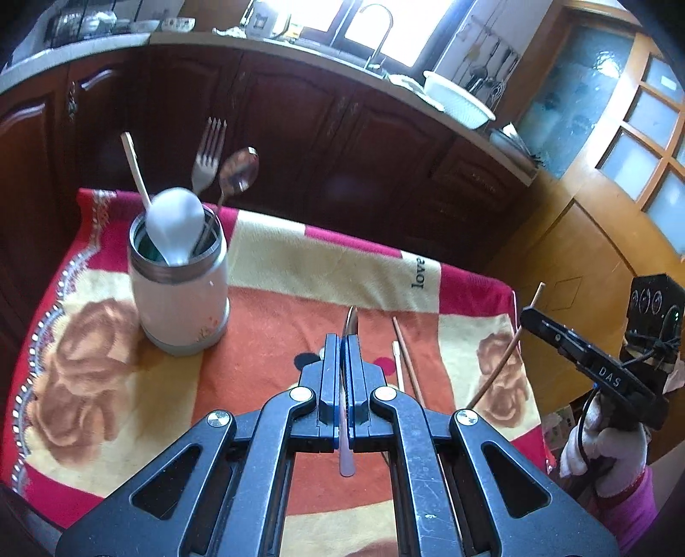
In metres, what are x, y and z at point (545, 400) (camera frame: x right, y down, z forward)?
(0.793, 0.461, 0.705)

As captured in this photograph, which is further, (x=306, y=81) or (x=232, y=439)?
(x=306, y=81)

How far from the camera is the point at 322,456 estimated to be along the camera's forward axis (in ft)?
0.74

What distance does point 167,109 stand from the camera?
66.4cm

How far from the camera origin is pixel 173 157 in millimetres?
818

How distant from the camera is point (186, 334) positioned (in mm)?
213

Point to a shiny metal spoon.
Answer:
(350,324)

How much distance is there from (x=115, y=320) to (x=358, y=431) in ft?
0.98

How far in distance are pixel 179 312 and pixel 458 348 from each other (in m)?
0.41

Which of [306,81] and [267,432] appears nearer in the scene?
[267,432]

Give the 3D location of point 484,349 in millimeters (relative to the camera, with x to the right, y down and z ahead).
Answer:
(274, 130, 433)

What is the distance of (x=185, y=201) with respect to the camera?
0.616 feet

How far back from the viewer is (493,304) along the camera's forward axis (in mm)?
481

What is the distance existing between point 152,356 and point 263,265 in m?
0.18

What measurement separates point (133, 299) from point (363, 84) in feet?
2.87

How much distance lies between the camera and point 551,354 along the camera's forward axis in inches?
29.39

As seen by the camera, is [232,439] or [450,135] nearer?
[232,439]

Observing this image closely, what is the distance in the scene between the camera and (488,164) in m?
0.90
